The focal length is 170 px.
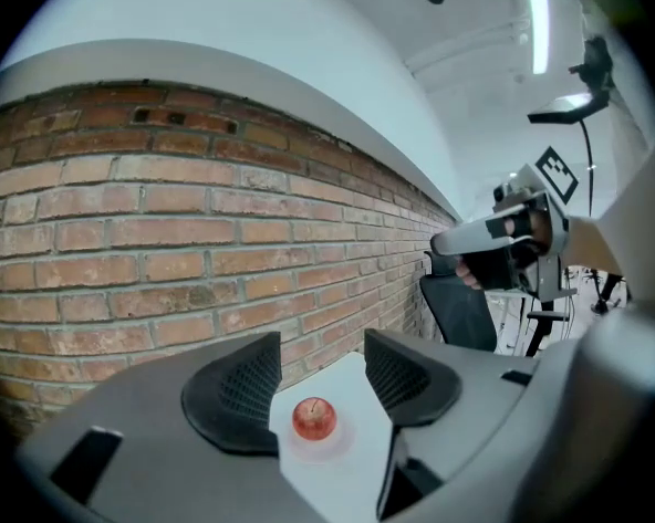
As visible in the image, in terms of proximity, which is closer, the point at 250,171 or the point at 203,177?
the point at 203,177

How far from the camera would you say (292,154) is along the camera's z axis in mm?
367

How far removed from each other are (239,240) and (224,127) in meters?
0.245

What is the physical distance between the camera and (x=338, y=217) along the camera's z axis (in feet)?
1.560

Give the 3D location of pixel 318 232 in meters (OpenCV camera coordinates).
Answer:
(-0.024, -0.075, 0.428)

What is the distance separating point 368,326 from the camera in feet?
1.923

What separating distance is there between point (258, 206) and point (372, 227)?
1.356 feet

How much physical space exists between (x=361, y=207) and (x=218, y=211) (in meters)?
0.436

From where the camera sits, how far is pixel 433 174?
2.613 ft

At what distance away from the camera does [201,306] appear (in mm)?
251

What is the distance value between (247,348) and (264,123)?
17.83 inches

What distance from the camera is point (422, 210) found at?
1016 millimetres

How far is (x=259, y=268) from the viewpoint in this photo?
32.6 cm

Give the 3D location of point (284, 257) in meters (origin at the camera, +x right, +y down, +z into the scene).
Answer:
(-0.095, -0.010, 0.365)

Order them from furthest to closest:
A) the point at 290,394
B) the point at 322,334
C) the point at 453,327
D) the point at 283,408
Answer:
the point at 453,327 > the point at 322,334 > the point at 290,394 > the point at 283,408

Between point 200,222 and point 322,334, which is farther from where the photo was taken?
point 322,334

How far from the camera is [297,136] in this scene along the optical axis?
37.0 cm

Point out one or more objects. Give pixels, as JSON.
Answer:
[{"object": "apple", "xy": [314, 418]}]
